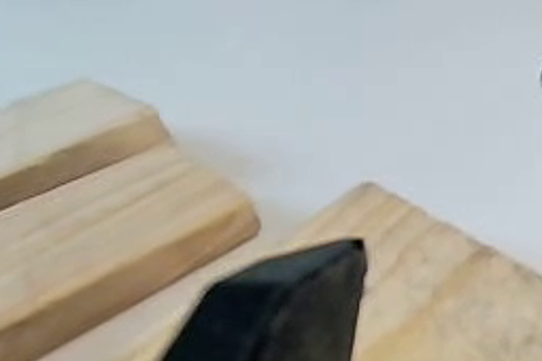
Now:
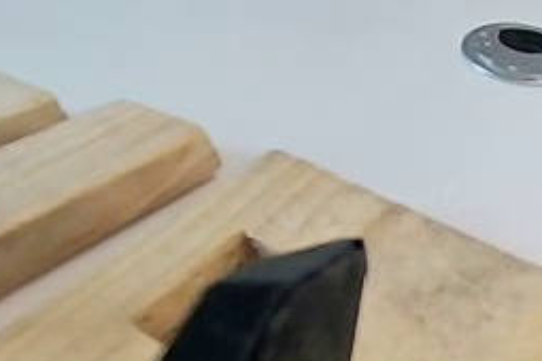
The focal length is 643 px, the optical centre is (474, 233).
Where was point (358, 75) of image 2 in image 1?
[439, 102]
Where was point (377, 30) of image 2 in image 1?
[457, 56]
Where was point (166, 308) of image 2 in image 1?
hidden
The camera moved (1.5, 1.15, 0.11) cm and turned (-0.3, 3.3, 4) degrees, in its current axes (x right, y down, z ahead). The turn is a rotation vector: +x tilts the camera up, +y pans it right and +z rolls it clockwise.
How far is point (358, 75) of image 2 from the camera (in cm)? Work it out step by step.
Same point in image 1: (439, 102)
Lens distortion: small
With the camera's turn undone = (439, 102) rotated by (0.3, -3.3, -4) degrees = (392, 102)
Disparity in x = 392 - 358 = 34 px
Pixels from centre = 392 - 474 = -82 px
Depth = (focal length · move right - pixels from centre · move ahead) / disparity = (643 · 1.5 - (-82) · 0.11) / 34 = (964.5 - (-9.02)) / 34 = 973.52 / 34 = 28.6 cm
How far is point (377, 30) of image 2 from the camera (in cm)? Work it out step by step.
Same point in image 1: (457, 56)
Lens distortion: small
With the camera's turn undone = (457, 56) rotated by (0.3, -3.3, -4) degrees = (407, 55)
Disparity in x = 407 - 377 = 30 px
Pixels from centre = 407 - 474 = -67 px
Depth = (focal length · move right - pixels from centre · move ahead) / disparity = (643 · 1.5 - (-67) · 0.11) / 30 = (964.5 - (-7.37)) / 30 = 971.87 / 30 = 32.4 cm
